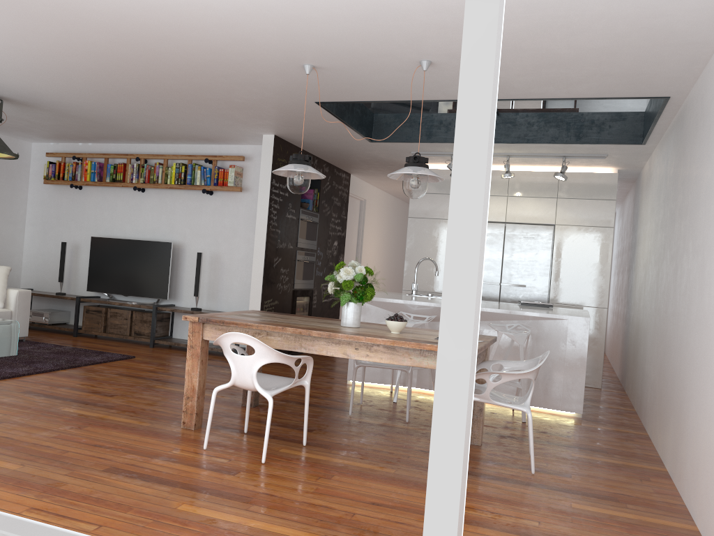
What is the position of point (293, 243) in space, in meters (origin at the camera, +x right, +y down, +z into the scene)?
(-0.75, -0.29, 7.37)

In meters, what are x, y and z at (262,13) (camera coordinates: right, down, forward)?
(-0.53, -1.43, 3.47)

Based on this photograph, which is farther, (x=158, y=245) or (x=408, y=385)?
(x=158, y=245)

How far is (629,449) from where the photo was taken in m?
4.39

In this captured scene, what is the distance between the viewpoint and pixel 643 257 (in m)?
6.17

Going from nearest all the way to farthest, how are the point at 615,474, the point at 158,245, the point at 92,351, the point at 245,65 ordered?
the point at 615,474
the point at 245,65
the point at 92,351
the point at 158,245

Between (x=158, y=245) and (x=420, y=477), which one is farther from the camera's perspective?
(x=158, y=245)

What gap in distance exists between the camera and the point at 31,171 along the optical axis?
8.52 meters

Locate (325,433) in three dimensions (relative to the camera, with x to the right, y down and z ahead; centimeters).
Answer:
(-21, 112, 417)

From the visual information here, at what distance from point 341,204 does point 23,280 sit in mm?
4508

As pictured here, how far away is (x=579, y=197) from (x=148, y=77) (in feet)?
15.8

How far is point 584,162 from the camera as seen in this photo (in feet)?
22.5

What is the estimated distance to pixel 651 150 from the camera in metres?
6.03

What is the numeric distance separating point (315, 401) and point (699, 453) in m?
2.90

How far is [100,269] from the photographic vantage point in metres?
7.85

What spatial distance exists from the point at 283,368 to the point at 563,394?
2905mm

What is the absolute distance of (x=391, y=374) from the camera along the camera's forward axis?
18.9 ft

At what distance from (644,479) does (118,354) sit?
16.8 ft

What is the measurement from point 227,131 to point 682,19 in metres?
4.74

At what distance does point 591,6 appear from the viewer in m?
3.06

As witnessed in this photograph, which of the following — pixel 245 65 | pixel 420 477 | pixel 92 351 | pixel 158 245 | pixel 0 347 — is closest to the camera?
pixel 420 477

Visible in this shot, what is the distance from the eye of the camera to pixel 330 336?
3.67 metres

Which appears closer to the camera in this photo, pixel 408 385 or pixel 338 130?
pixel 408 385
